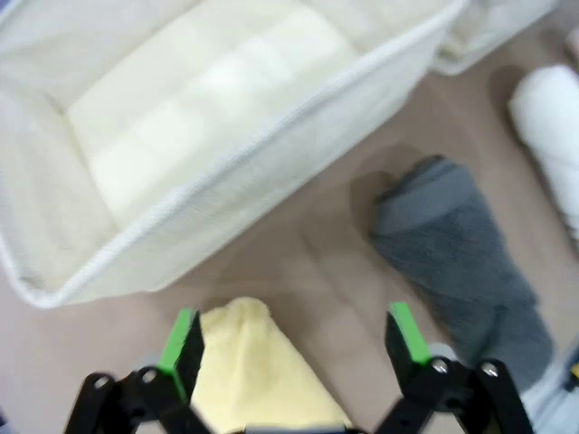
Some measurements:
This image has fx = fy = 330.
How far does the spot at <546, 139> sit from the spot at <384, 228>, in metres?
about 0.173 m

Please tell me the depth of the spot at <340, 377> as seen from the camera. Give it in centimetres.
about 24.8 cm

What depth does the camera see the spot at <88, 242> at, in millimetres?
about 206 mm

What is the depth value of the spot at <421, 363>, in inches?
about 3.8 in

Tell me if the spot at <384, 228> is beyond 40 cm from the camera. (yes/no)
no

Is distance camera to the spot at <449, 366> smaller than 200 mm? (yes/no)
yes

